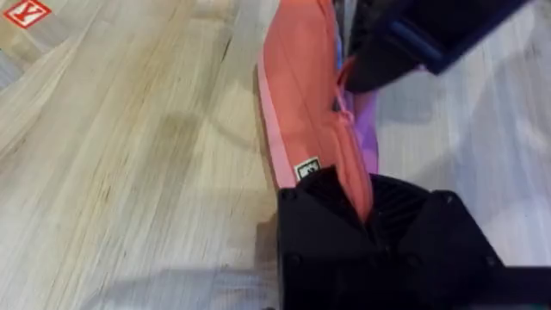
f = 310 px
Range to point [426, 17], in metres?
I'd say 0.103 metres.
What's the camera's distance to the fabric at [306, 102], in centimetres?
20.3 centimetres or so.
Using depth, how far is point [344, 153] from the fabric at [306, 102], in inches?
Around 2.0 inches.
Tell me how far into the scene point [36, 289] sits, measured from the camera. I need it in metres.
Its depth is about 0.216 metres.
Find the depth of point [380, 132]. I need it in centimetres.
Approximately 29.4 centimetres.
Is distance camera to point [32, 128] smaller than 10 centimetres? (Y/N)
N
